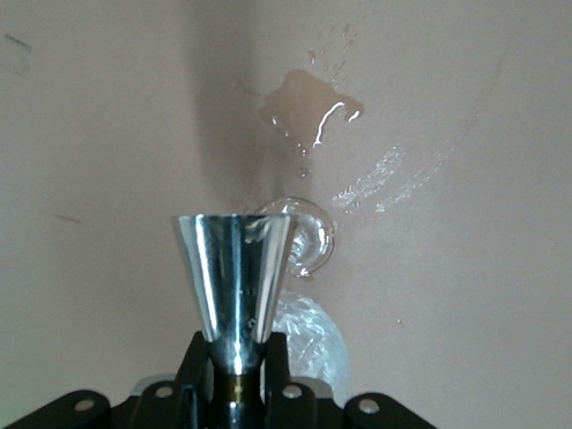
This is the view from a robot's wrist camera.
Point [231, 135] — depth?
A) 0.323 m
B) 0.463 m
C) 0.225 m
A)

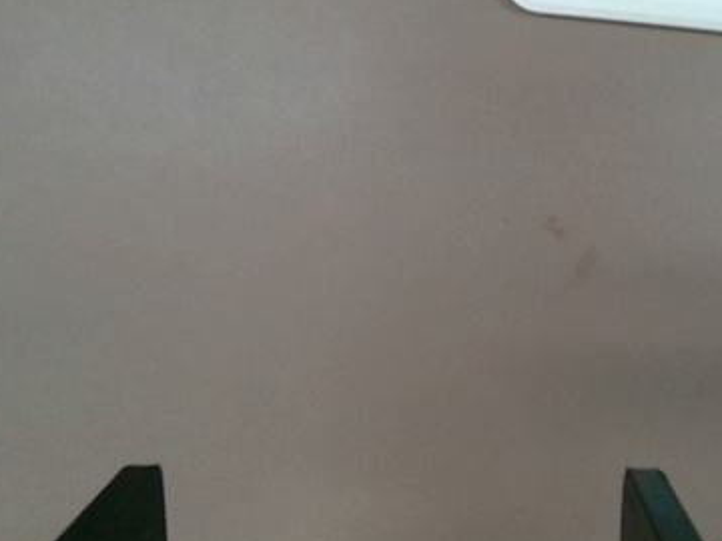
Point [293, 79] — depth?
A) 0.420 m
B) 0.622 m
B)

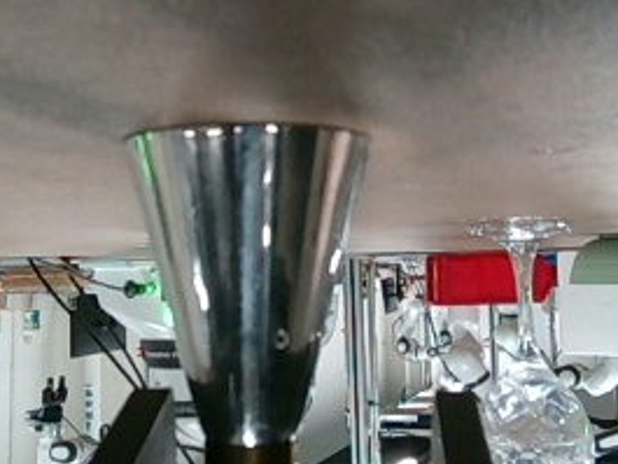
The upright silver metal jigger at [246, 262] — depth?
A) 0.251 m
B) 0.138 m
B)

